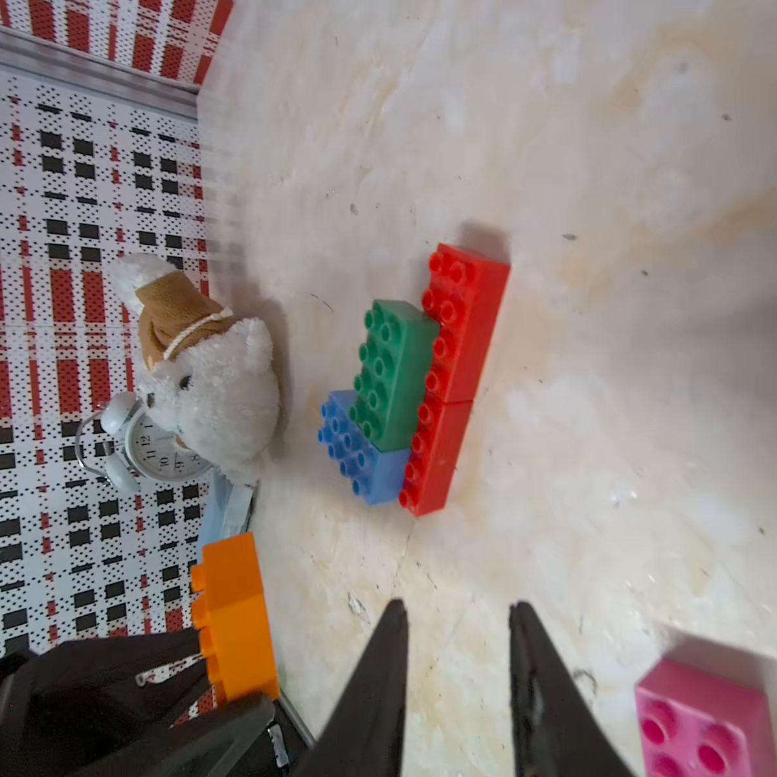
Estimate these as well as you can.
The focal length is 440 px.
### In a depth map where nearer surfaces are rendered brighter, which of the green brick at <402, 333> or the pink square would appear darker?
the green brick

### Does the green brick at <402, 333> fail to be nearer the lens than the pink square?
yes

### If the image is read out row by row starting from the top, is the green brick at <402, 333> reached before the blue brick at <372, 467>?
yes

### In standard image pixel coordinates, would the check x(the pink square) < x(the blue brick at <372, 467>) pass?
no

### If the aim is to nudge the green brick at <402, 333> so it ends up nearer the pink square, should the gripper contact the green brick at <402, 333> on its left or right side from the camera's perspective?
left

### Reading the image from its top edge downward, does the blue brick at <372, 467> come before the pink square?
yes

